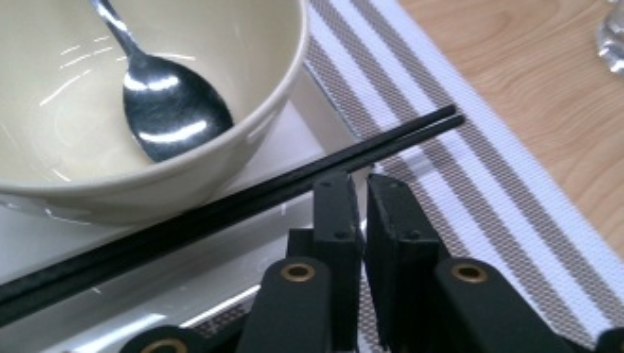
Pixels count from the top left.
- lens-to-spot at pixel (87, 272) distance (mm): 123
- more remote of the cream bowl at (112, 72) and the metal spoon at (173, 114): cream bowl
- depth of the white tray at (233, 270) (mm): 150
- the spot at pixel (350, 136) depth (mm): 187
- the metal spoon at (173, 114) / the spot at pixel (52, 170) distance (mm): 49
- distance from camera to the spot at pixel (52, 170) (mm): 150
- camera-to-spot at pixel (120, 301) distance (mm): 141
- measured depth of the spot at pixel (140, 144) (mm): 148
